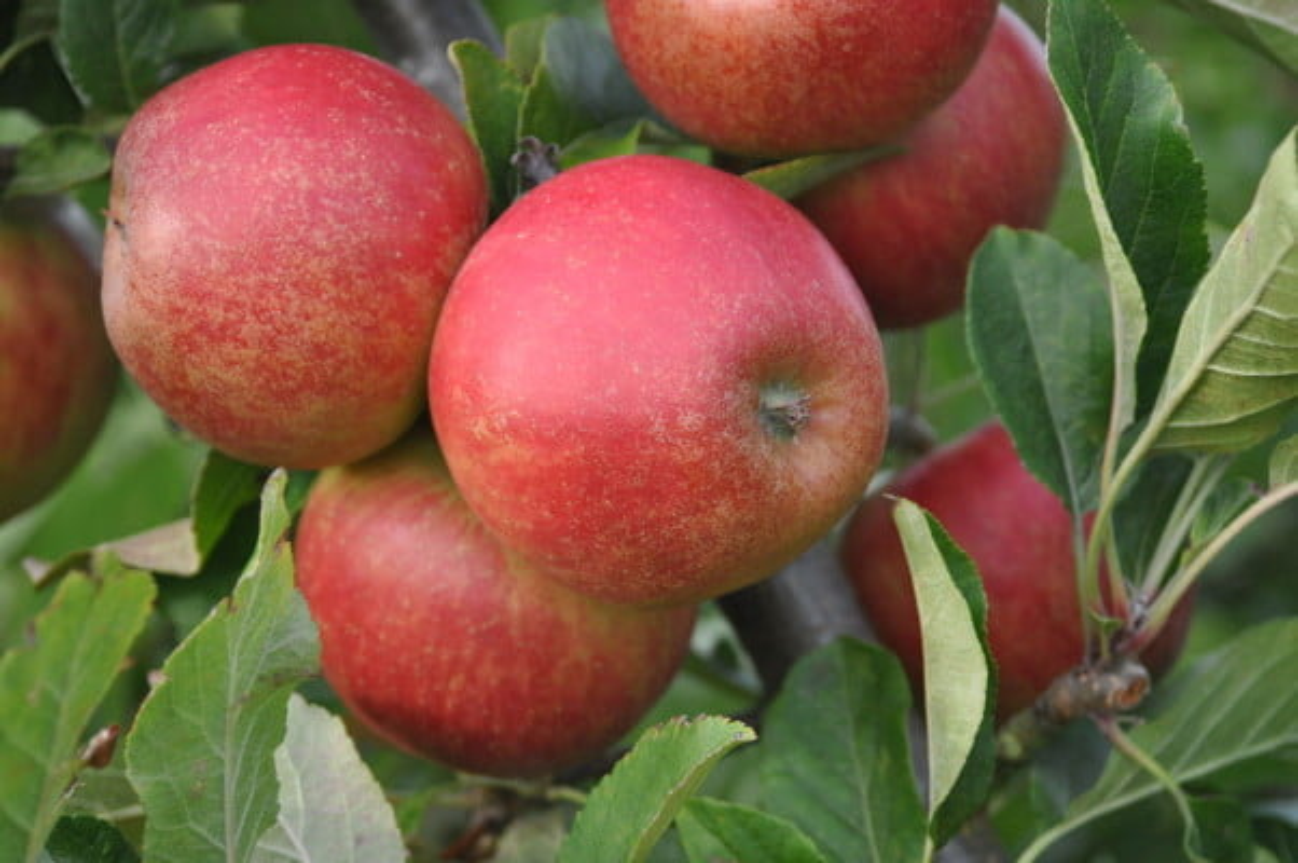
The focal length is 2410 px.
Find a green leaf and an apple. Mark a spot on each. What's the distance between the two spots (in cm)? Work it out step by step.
Green leaf: at (949, 669), depth ~ 39.4 cm
Apple: at (658, 380), depth ~ 38.7 cm
Offset in the image plane ~ 6.7 cm
Depth offset = 39.4 - 38.7 = 0.7 cm
Total distance = sqrt(offset in the image plane**2 + depth offset**2) = sqrt(6.7**2 + 0.7**2) = 6.7 cm
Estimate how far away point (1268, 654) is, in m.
0.455
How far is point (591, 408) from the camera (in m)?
0.387
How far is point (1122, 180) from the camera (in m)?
0.416
